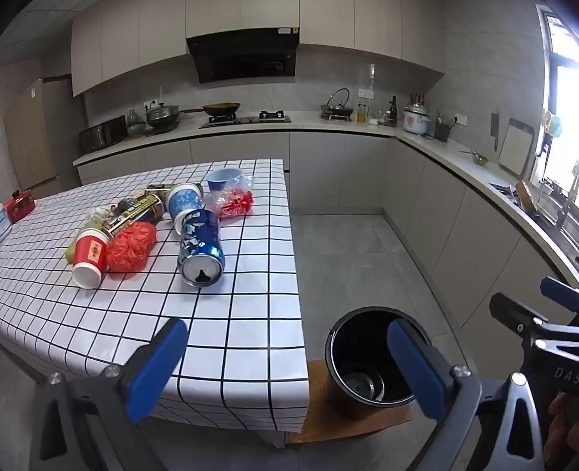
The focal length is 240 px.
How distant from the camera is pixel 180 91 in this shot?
1823 millimetres

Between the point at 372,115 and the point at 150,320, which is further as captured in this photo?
the point at 372,115

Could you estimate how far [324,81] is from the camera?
74.56 inches

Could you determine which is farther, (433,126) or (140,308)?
(433,126)

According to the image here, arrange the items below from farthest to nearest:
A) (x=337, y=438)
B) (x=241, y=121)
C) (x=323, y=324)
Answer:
(x=241, y=121)
(x=323, y=324)
(x=337, y=438)

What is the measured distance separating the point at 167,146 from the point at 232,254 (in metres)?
1.724

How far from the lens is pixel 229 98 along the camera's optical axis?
76.16 inches

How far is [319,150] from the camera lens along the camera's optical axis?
1770 millimetres

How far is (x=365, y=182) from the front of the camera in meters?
1.951

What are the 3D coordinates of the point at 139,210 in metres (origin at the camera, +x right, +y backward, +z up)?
(-0.277, -0.381, 0.051)

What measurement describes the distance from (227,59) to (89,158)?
1.524 metres

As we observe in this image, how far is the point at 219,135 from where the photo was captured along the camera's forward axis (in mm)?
1641

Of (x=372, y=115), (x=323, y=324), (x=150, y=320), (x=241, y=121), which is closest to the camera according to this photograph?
(x=150, y=320)

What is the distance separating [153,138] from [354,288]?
6.214 ft

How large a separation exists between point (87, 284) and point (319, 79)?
7.541 ft

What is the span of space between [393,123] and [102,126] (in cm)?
269.4

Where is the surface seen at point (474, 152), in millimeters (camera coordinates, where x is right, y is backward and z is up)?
(1276, -1220, 602)

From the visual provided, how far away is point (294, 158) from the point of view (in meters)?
1.800

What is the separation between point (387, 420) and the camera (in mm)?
462

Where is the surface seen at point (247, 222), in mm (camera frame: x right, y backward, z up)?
(-74, -422, 24)

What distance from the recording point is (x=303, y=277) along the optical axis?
1.503 m

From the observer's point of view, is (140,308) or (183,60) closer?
(140,308)

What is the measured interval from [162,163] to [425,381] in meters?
2.079
